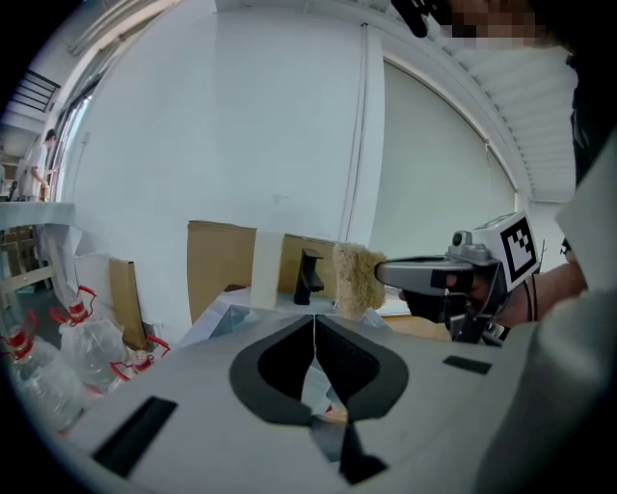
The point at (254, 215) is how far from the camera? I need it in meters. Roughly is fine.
approx. 0.50 m

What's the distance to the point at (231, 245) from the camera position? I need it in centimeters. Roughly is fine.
approx. 48 cm

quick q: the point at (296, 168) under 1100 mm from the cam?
yes

